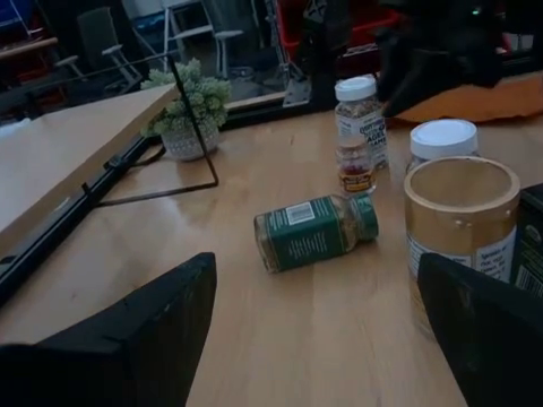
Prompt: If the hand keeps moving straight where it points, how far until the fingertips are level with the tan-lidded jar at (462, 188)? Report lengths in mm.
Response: Roughly 110 millimetres.

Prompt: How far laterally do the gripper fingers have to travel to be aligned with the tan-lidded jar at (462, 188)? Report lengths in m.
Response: Right: 0.093 metres.

